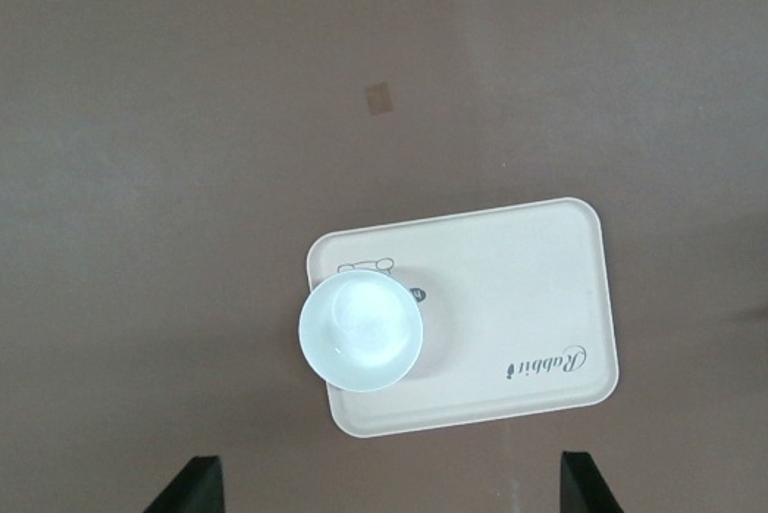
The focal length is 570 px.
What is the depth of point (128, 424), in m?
0.613
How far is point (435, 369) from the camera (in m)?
0.604
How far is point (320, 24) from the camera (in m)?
0.577
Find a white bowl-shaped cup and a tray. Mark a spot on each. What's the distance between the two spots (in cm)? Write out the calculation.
White bowl-shaped cup: at (359, 322), depth ≈ 58.4 cm
Tray: at (508, 282), depth ≈ 59.6 cm
Gap in the image plane ≈ 16.0 cm
Depth gap = 59.6 - 58.4 = 1.2 cm
Total distance = √(gap in the image plane² + depth gap²) = √(16.0² + 1.2²) = 16.0 cm
